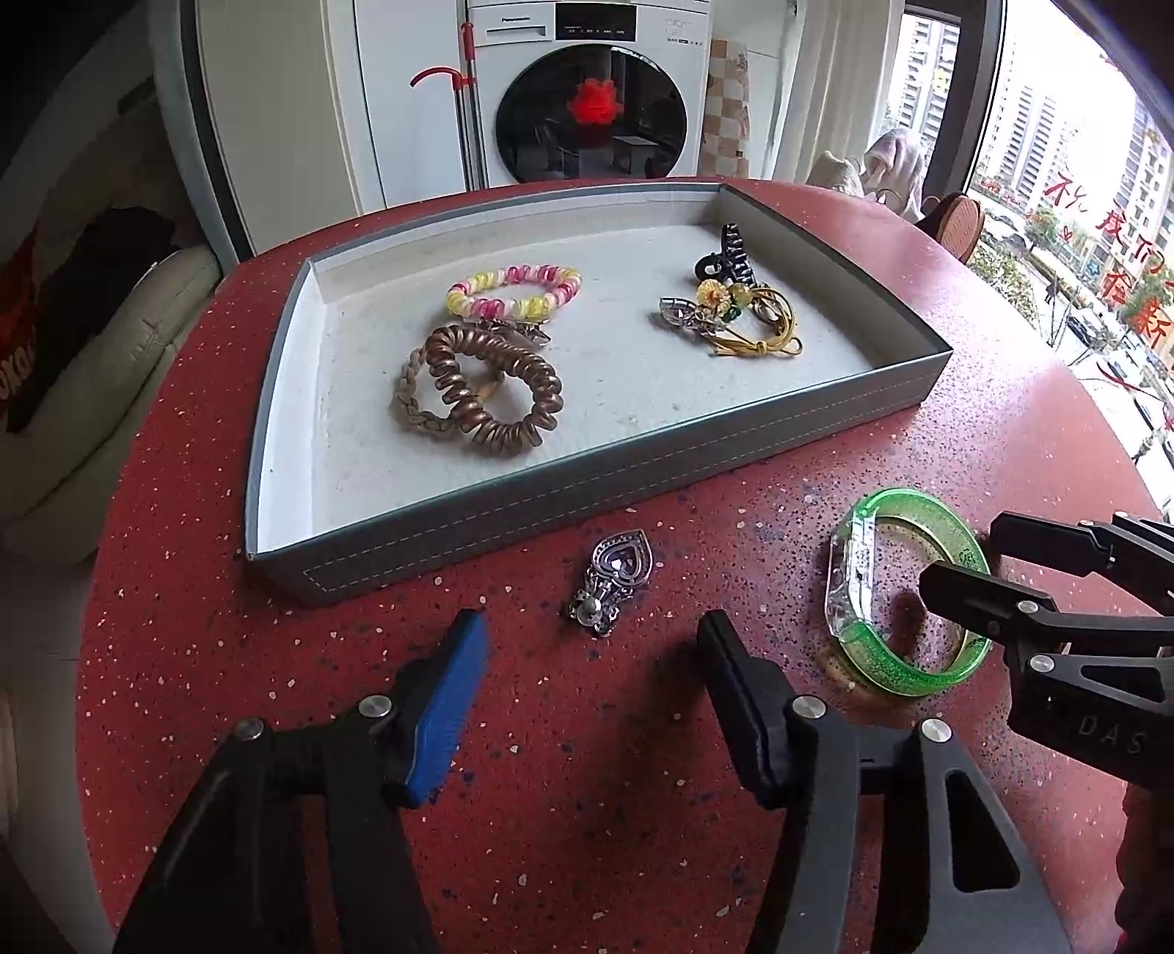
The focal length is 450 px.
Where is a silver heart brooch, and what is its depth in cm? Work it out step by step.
Position in the image: (613, 584)
Edge pixels: (589, 562), (633, 594)
Apparent size = sqrt((633 - 589)^2 + (594 - 562)^2) = 54 px
Real size ≈ 1.6 cm
Distance = focal length * real size / apparent size = 450 * 1.6 / 54 = 13.3 cm
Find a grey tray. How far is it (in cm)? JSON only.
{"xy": [588, 507], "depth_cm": 14.1}
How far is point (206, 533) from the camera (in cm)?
14.5
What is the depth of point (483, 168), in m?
0.767
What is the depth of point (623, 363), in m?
0.187
